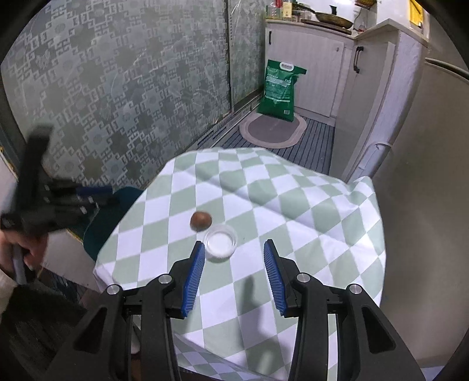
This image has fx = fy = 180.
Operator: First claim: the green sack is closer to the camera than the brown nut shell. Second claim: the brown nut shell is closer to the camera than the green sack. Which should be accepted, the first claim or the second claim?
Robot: The second claim.
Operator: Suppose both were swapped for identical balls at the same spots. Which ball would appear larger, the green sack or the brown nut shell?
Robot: The brown nut shell.
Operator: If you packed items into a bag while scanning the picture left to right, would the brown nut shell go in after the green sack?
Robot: No.
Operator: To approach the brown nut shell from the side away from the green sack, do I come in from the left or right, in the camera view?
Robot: Left.
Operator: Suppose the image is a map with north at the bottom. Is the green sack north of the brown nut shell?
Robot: No.
